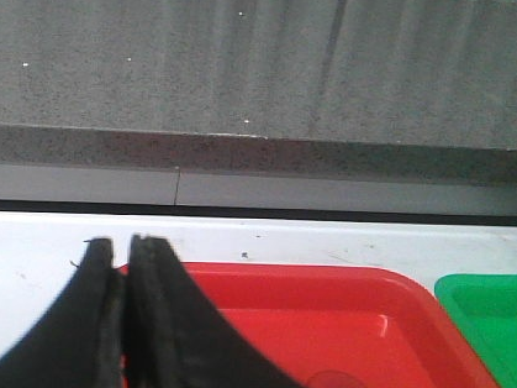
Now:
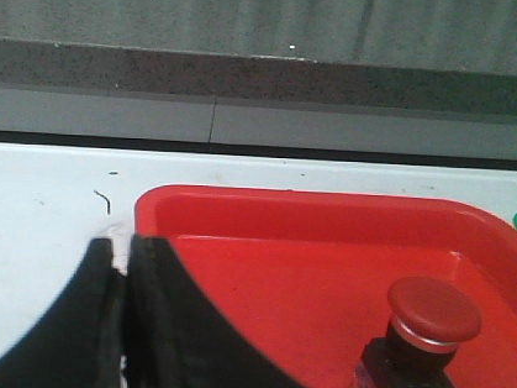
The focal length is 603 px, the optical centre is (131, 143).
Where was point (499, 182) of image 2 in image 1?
[433, 238]
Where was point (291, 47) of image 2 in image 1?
[246, 122]
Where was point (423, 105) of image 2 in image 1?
[364, 172]
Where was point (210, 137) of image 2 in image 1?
[175, 200]
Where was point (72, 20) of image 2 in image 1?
[48, 96]
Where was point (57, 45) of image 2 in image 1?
[35, 127]
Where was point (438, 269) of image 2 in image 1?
[369, 333]
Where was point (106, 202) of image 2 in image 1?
hidden
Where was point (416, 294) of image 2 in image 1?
out of view
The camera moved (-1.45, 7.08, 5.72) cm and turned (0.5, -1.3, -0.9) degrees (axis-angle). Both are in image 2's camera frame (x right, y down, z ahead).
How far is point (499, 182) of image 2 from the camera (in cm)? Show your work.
Same point in image 1: (433, 238)
Lens distortion: small
With the camera's turn undone = (433, 238) rotated by (-0.5, 1.3, 0.9) degrees = (449, 249)
Parallax in y = 249 - 182 = 67 px
Pixels from centre = 249 - 143 = 106 px
Depth = (focal length * move down - pixels from centre * move ahead) / parallax = (603 * 7.08 - 106 * 5.72) / 67 = (4269.24 - 606.32) / 67 = 3662.92 / 67 = 54.7 cm
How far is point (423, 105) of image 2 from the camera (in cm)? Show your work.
Same point in image 1: (364, 172)
Lens distortion: small
With the camera's turn undone = (364, 172) rotated by (-0.5, 1.3, 0.9) degrees = (379, 181)
Parallax in y = 181 - 105 = 76 px
Pixels from centre = 181 - 143 = 38 px
Depth = (focal length * move down - pixels from centre * move ahead) / parallax = (603 * 7.08 - 38 * 5.72) / 76 = (4269.24 - 217.36) / 76 = 4051.88 / 76 = 53.3 cm
